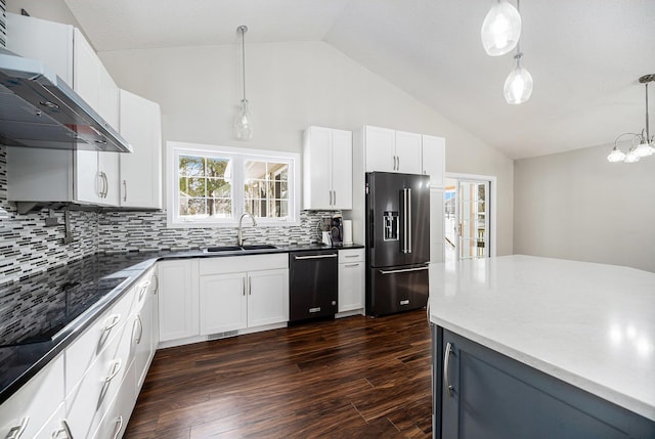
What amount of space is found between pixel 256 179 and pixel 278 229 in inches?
27.4

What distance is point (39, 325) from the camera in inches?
36.2

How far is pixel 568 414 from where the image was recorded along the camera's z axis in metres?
0.68

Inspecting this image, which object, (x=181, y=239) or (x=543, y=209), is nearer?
(x=181, y=239)

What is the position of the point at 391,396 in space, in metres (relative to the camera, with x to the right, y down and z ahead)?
(0.43, 1.20, 1.93)

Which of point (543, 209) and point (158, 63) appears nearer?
point (158, 63)

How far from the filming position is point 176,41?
3039 mm

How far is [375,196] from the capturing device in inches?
134

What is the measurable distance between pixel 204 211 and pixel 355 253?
6.12 ft

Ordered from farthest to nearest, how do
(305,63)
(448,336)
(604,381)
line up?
1. (305,63)
2. (448,336)
3. (604,381)

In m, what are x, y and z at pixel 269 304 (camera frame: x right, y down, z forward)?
(-0.61, 0.90, 3.01)

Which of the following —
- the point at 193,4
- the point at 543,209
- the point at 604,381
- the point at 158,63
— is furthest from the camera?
the point at 543,209

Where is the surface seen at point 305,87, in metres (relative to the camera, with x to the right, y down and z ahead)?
(-0.29, -1.76, 3.79)

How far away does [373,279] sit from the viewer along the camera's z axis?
11.2 ft

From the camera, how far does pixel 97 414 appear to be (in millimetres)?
1143

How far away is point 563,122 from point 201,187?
16.3 ft

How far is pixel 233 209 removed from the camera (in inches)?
136

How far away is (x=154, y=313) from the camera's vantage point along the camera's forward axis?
7.82ft

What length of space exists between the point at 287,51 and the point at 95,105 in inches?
98.8

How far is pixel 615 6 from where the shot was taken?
2.37 m

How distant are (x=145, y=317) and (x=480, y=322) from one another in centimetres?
214

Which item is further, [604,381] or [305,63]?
[305,63]

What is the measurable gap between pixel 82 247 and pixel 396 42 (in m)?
3.94
